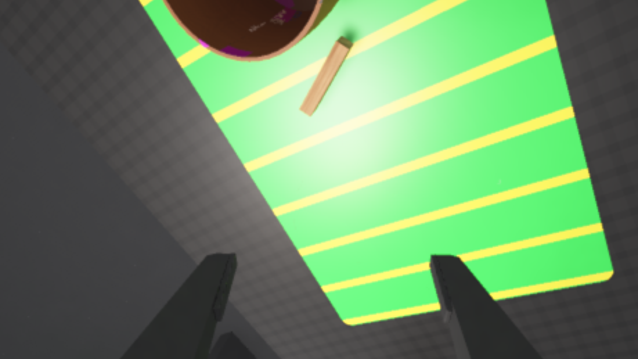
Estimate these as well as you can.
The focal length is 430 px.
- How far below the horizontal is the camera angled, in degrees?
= 57
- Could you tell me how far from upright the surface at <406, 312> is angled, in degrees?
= 89
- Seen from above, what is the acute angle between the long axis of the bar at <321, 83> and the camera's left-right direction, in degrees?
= 61
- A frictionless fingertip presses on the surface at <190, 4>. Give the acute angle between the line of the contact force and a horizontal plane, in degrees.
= 2
